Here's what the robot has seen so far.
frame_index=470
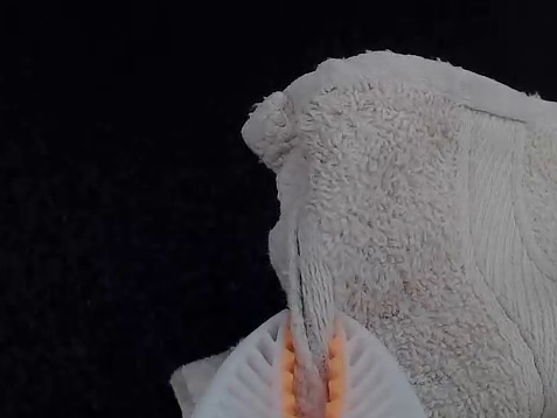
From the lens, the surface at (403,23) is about 27 centimetres away.
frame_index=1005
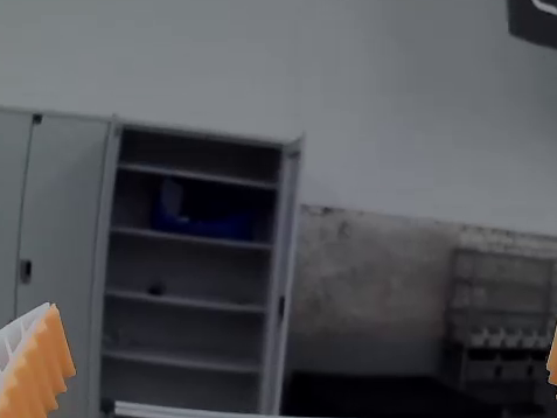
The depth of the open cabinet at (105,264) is 340 centimetres.
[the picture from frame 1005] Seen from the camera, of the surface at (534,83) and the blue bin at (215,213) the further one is the surface at (534,83).
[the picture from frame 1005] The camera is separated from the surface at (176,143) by 378 centimetres.
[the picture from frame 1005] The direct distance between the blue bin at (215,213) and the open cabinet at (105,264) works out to 78 centimetres.
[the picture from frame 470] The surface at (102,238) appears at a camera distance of 20 centimetres.
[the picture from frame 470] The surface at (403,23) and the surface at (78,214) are 16 centimetres apart.
